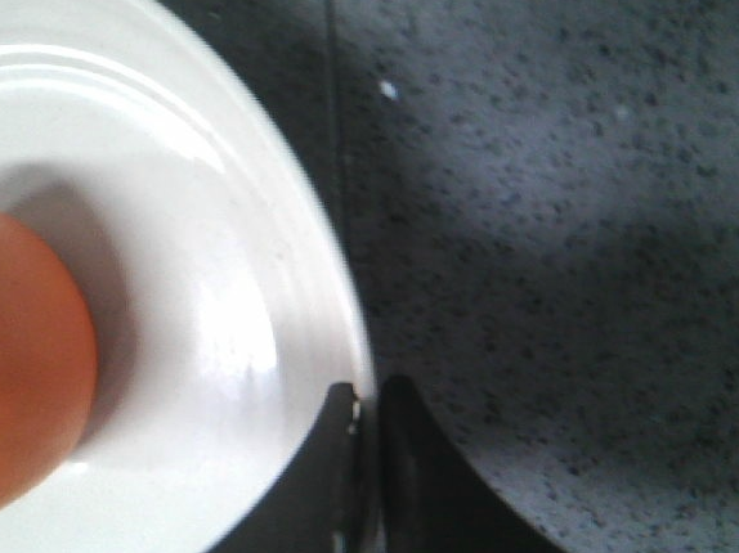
What is the distance between the camera and the surface at (336, 68) in centimetres? Return JSON. Answer: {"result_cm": 15.7}
What is the distance between the camera and the surface at (641, 212) in centimetres? Return JSON. Answer: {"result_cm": 14.4}
What is the distance between the camera and the surface at (489, 345) in centimetres? Return JSON. Answer: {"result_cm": 15.6}
